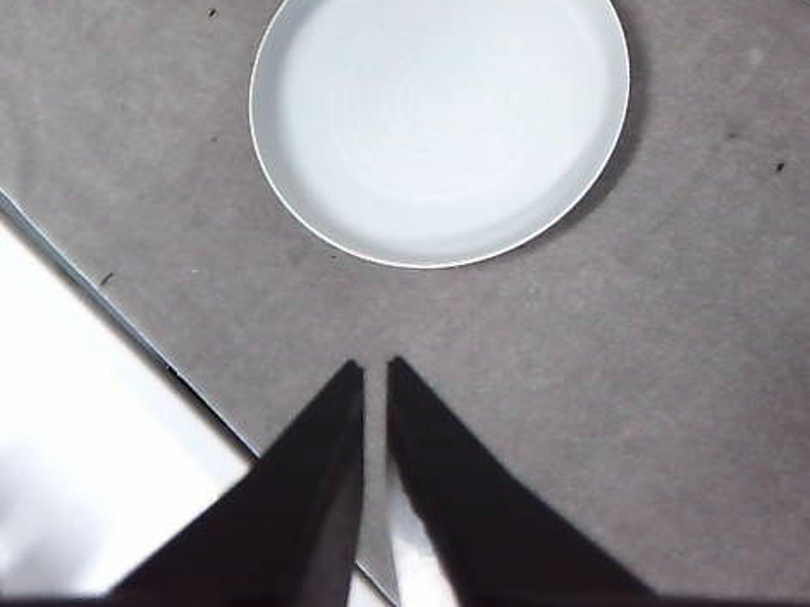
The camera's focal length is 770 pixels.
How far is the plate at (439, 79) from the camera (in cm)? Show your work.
Real span: about 18.7 cm
Opposite edges: (250, 91), (628, 91)
Span in pixels = 628 - 250 = 378 px
Distance = focal length * real span / span in pixels = 770 * 18.7 / 378 = 38.1 cm
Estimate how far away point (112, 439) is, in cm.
38.1
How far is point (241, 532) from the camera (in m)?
0.075
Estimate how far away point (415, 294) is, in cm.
37.0
